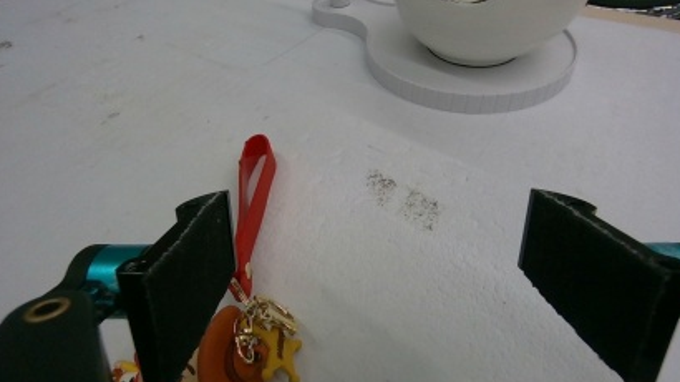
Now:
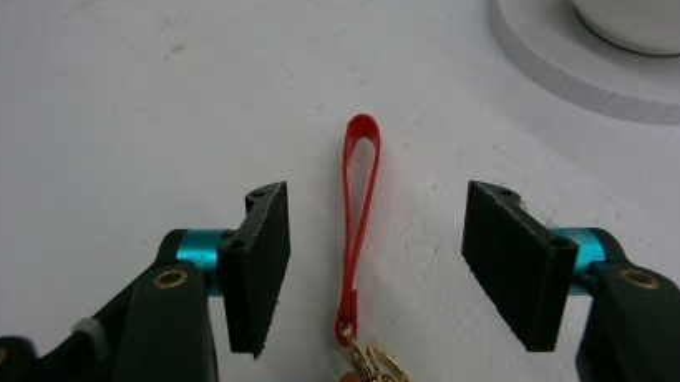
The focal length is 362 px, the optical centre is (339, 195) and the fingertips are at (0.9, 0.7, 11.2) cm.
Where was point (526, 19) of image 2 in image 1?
[391, 56]
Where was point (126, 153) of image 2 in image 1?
[65, 195]
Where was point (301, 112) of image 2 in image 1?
[214, 145]
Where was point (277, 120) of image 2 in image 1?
[195, 154]
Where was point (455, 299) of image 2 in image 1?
[338, 258]
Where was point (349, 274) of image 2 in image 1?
[245, 250]
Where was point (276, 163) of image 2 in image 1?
[193, 185]
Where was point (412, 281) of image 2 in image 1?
[302, 251]
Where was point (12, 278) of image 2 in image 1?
out of view
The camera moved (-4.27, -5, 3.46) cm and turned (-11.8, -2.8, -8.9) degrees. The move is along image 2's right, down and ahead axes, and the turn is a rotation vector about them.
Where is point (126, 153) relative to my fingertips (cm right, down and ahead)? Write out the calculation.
Same point in image 1: (65, 195)
Lens distortion: small
Corrected for the turn = (65, 195) rotated by (11.8, 2.8, 8.9) degrees = (92, 79)
Parallax in y = 79 - 153 = -74 px
Pixels from centre = 79 - 195 = -116 px
Depth = (focal length * move down - pixels from centre * move ahead) / parallax = (362 * (-5) - (-116) * 3.46) / (-74) = (-1810 - (-401.36)) / (-74) = -1408.64 / (-74) = 19.0 cm
Right of the camera = (x - centre x) * depth / focal length = (126 - 339) * 19.0 / 362 = -11.2 cm
Down from the camera = (y - centre y) * depth / focal length = (153 - 195) * 19.0 / 362 = -2.2 cm
Offset = (right, down, depth) - fingertips = (-11.2, -2.2, 19.0) - (0.9, 0.7, 11.2) = (-12.1, -2.9, 7.8) cm
Between the fingers? no
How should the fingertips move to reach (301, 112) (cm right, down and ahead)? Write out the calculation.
Same point in image 1: (214, 145)
Lens distortion: small
Corrected for the turn = (214, 145) rotated by (11.8, 2.8, 8.9) degrees = (242, 49)
Parallax in y = 49 - 112 = -63 px
Pixels from centre = 49 - 195 = -146 px
Depth = (focal length * move down - pixels from centre * move ahead) / parallax = (362 * (-5) - (-146) * 3.46) / (-63) = (-1810 - (-505.16)) / (-63) = -1304.84 / (-63) = 20.7 cm
Right of the camera = (x - centre x) * depth / focal length = (301 - 339) * 20.7 / 362 = -2.2 cm
Down from the camera = (y - centre y) * depth / focal length = (112 - 195) * 20.7 / 362 = -4.7 cm
Offset = (right, down, depth) - fingertips = (-2.2, -4.7, 20.7) - (0.9, 0.7, 11.2) = (-3.1, -5.4, 9.5) cm
Between the fingers? no
